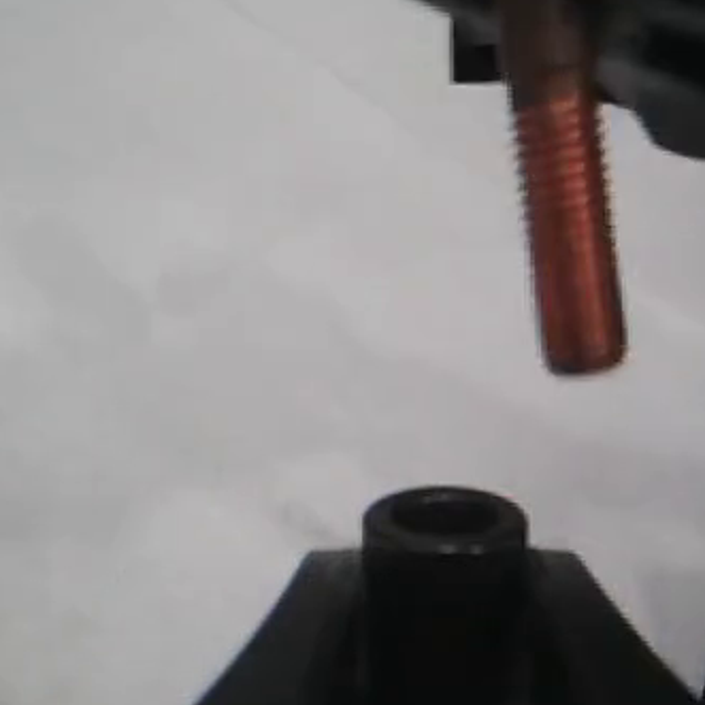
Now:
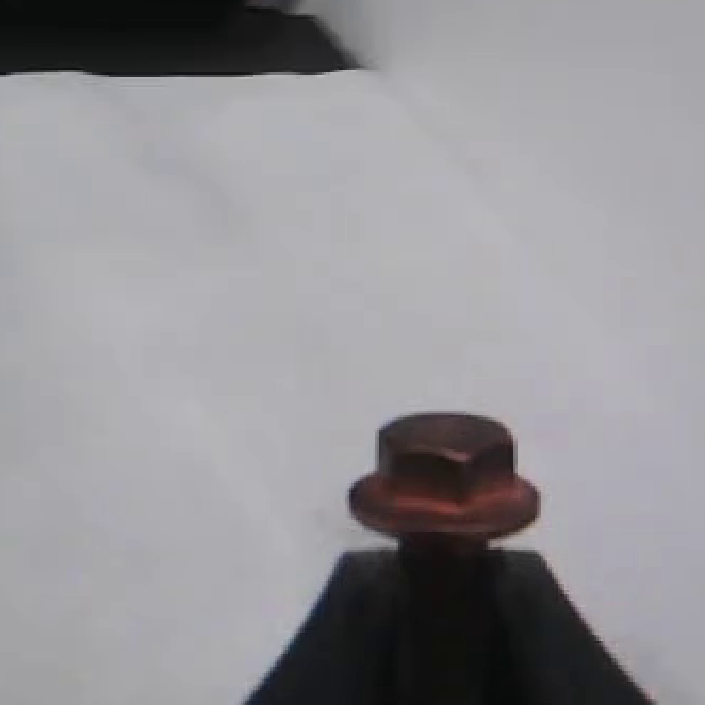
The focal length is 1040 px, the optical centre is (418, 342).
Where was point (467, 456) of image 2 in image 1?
moved
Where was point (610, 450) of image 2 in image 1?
[372, 245]
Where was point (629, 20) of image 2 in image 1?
out of view
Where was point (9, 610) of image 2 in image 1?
out of view
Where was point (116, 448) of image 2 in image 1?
out of view
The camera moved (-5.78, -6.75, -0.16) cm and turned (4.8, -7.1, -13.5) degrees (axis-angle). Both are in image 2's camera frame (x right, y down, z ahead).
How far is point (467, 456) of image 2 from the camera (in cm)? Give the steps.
In image 1: it moved, so can't triangulate
Estimated depth ≈ 10.5 cm
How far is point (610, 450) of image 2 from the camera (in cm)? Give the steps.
In image 1: (372, 245)
Lens distortion: small
With the camera's turn undone = (372, 245) rotated by (-4.8, 7.1, 13.5) degrees = (514, 339)
Parallax in y = 339 − 450 = -111 px
Pixels from centre = 339 − 342 = -3 px
Depth = (focal length × move down − pixels from centre × move ahead) ÷ parallax = (1040 × (-6.75) − (-3) × (-0.16)) ÷ (-111) = (-7020 − 0.48) ÷ (-111) = -7020.48 ÷ (-111) = 63.2 cm
